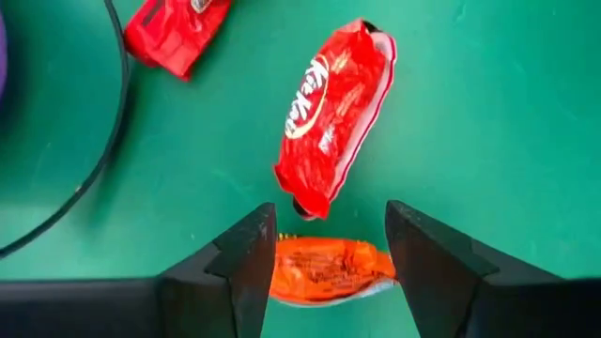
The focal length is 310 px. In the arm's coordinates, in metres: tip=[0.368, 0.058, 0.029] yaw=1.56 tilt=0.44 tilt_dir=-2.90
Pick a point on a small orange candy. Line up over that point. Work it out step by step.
Small orange candy: at (329, 272)
Spot straight below the gripper: (329, 216)
Error right in the image ≈ -0.001 m
Error up in the image ≈ -0.022 m
Image right, in the arm's axes = (cos(yaw), sin(yaw)) = (cos(1.56), sin(1.56)) = (0.011, 1.000)
Image up, in the arm's axes = (-sin(yaw), cos(yaw)) = (-1.000, 0.011)
Move = error right * image right + error up * image up = -0.001 * (0.011, 1.000) + (-0.022) * (-1.000, 0.011) = (0.022, -0.001) m
New position = tip + move = (0.368, 0.058) + (0.022, -0.001) = (0.390, 0.057) m
Distance to move = sqrt(0.022^2 + (-0.001)^2) = 0.022 m
Lined up to begin with (within 0.02 m)? 0.022 >= 0.02, so no
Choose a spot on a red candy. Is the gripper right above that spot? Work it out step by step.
Red candy: at (333, 103)
Spot straight below the gripper: (329, 216)
Error right in the image ≈ 0.002 m
Error up in the image ≈ 0.044 m
Image right, in the arm's axes = (cos(yaw), sin(yaw)) = (cos(1.56), sin(1.56)) = (0.011, 1.000)
Image up, in the arm's axes = (-sin(yaw), cos(yaw)) = (-1.000, 0.011)
Move = error right * image right + error up * image up = 0.002 * (0.011, 1.000) + 0.044 * (-1.000, 0.011) = (-0.044, 0.002) m
New position = tip + move = (0.368, 0.058) + (-0.044, 0.002) = (0.324, 0.060) m
Distance to move = sqrt((-0.044)^2 + 0.002^2) = 0.044 m
Lined up (within 0.02 m)? 0.044 >= 0.02, so no
